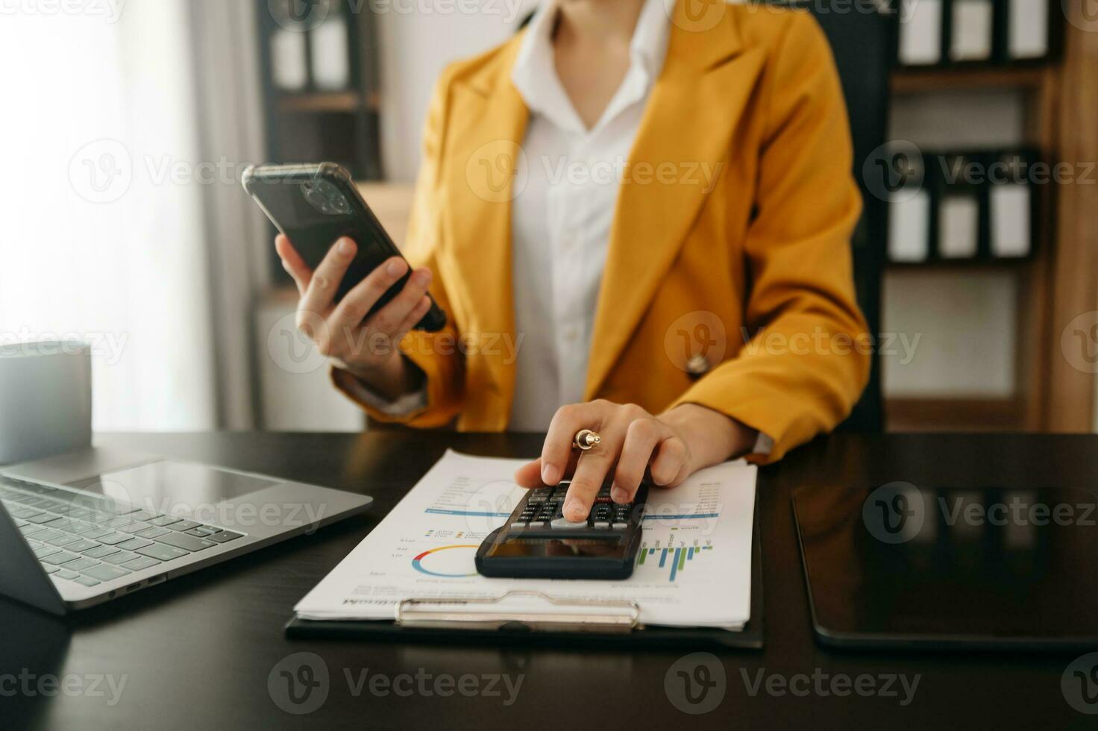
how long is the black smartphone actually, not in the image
0.159m, roughly.
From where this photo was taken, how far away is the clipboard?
0.544m or so.
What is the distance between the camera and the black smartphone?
I'd say 0.836m.
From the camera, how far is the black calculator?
Somewhere near 0.603m.
